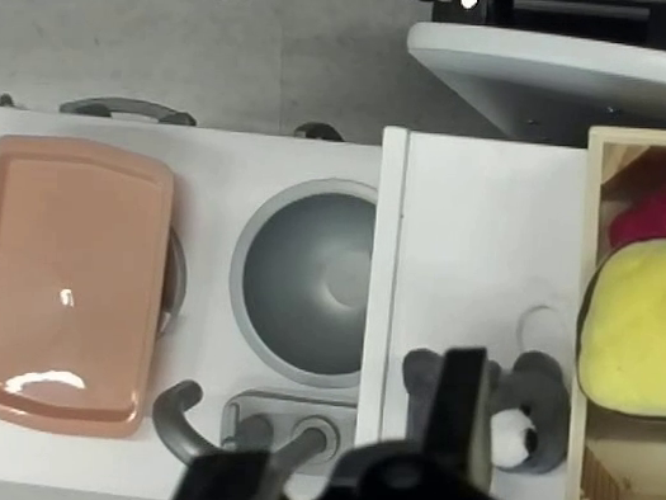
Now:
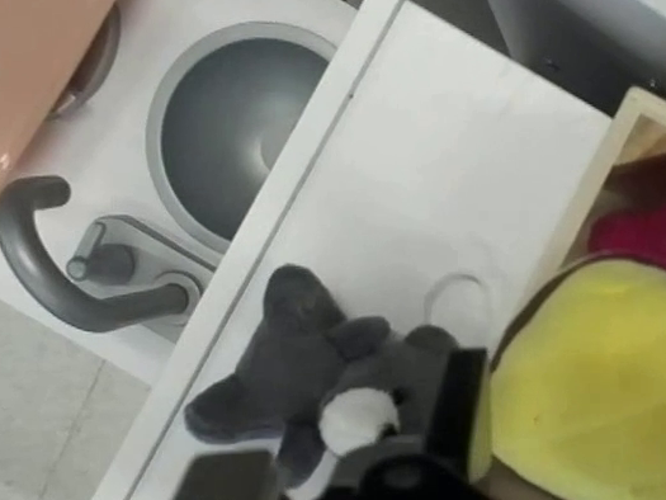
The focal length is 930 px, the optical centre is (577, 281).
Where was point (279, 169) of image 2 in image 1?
[375, 288]
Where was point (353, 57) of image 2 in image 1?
[391, 189]
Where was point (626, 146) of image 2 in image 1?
[604, 168]
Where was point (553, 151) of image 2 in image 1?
[558, 191]
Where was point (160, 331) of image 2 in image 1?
[312, 472]
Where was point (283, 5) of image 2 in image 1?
[298, 167]
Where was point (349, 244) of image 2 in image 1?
[444, 318]
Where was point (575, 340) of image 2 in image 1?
[622, 307]
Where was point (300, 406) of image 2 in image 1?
hidden
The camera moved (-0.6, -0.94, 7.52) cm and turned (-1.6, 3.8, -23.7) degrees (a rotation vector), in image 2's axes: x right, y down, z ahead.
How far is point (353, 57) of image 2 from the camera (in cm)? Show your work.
Match in image 1: (391, 189)
Lens distortion: small
Corrected for the turn = (391, 189) rotated by (1.6, -3.8, 23.7) degrees = (386, 81)
Shift in x = 386 - 353 = 33 px
Pixels from centre = 386 - 577 = -191 px
Depth = (focal length * move right - pixels from centre * move ahead) / shift = (930 * (-0.6) - (-191) * 7.52) / 33 = (-558 - (-1436.32)) / 33 = 878.32 / 33 = 26.6 cm
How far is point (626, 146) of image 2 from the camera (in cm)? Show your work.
Match in image 1: (604, 168)
Lens distortion: small
Corrected for the turn = (604, 168) rotated by (1.6, -3.8, 23.7) degrees = (593, 150)
Shift in x = 593 - 626 = -33 px
Pixels from centre = 593 - 577 = 16 px
Depth = (focal length * move right - pixels from centre * move ahead) / shift = (930 * (-0.6) - 16 * 7.52) / (-33) = (-558 - 120.32) / (-33) = -678.32 / (-33) = 20.6 cm
